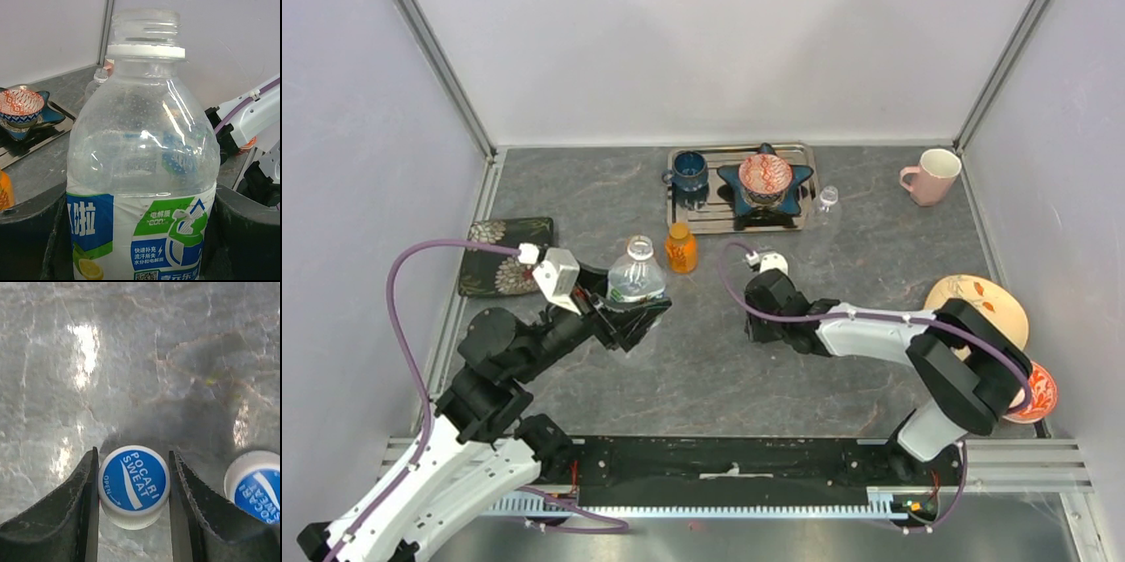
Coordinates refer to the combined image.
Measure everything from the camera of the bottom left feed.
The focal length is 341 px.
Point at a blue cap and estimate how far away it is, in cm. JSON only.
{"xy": [134, 480], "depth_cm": 12.6}
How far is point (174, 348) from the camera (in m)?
0.144
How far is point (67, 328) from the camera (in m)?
0.150
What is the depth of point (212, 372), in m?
0.143
